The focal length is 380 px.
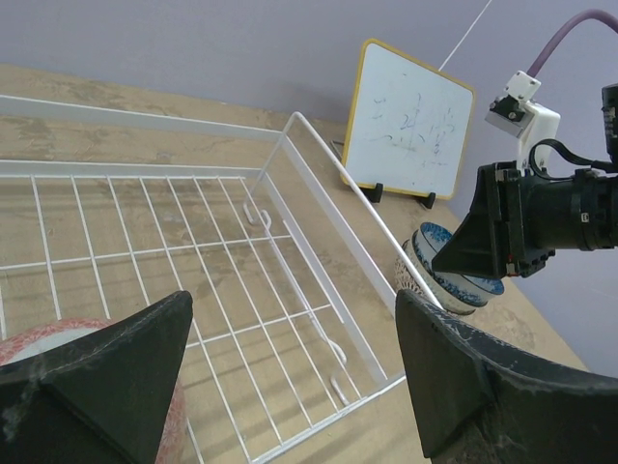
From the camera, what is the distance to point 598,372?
62.3 cm

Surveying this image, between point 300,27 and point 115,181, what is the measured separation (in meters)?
0.371

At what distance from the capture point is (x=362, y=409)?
34.6 cm

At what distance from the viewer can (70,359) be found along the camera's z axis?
0.081 m

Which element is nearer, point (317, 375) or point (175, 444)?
point (175, 444)

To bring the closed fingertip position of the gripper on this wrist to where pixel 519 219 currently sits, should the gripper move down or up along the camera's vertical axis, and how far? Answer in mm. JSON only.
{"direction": "up", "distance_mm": 37}

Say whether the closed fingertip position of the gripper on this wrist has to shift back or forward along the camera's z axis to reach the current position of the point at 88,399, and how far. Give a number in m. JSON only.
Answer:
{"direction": "back", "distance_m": 0.069}

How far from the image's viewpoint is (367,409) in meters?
0.348

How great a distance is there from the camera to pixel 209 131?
34.1cm

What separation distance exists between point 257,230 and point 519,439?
391mm

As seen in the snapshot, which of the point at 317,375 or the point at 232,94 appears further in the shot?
the point at 232,94

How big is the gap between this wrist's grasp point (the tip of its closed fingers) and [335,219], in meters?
0.198

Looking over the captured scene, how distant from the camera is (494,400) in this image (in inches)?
2.77

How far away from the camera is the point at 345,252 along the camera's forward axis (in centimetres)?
49.2

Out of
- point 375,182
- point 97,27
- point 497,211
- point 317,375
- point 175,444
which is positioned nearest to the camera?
point 175,444

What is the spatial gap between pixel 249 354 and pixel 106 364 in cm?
25.2

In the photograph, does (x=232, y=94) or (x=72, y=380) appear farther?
(x=232, y=94)

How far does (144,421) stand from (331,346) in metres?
0.257

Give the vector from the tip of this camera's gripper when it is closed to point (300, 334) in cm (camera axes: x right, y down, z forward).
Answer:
(-0.5, 7.3, 22.0)

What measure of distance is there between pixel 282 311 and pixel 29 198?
0.807 ft

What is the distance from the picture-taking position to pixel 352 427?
32.8 cm

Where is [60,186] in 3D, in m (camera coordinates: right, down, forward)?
(-0.235, -0.045, 0.344)

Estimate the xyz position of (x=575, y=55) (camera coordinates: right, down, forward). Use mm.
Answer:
(437, -299, 619)

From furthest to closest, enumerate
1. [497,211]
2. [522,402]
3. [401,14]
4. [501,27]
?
[501,27] > [401,14] > [497,211] > [522,402]

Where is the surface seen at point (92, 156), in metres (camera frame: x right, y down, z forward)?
(-0.231, -0.082, 0.388)

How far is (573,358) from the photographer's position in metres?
0.610

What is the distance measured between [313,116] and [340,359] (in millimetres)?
502
